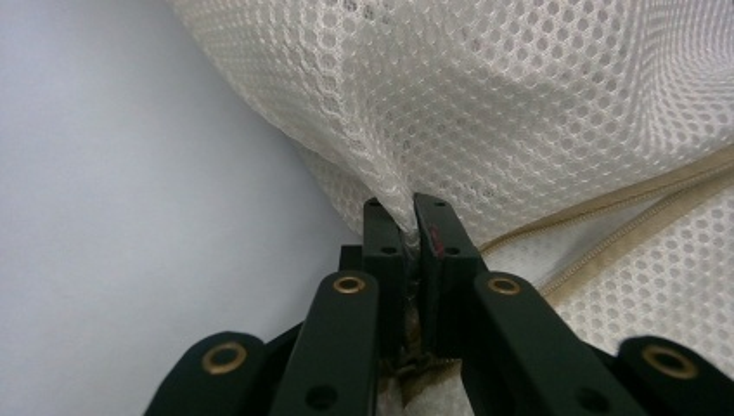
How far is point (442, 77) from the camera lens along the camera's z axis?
0.110 meters

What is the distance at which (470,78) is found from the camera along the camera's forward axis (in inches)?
4.31

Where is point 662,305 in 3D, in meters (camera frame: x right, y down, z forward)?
(0.095, 0.032, 0.120)

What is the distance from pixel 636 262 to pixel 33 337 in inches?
7.37

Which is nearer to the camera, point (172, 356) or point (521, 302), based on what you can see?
point (521, 302)

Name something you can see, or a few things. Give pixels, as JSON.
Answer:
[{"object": "mesh", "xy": [485, 103]}]

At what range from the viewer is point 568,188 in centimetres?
12.6

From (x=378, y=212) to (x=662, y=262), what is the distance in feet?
0.331

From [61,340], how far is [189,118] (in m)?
0.087

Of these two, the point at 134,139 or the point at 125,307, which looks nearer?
the point at 125,307

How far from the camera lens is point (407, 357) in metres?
0.087

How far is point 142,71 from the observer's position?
0.162 metres

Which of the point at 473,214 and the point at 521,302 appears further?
the point at 473,214

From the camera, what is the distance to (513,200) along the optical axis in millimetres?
122

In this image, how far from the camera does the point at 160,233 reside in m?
0.122

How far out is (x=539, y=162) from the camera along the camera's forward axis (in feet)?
0.404

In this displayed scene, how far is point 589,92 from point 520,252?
0.062 meters

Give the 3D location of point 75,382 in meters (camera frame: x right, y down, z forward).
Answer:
(-0.077, 0.046, 0.099)
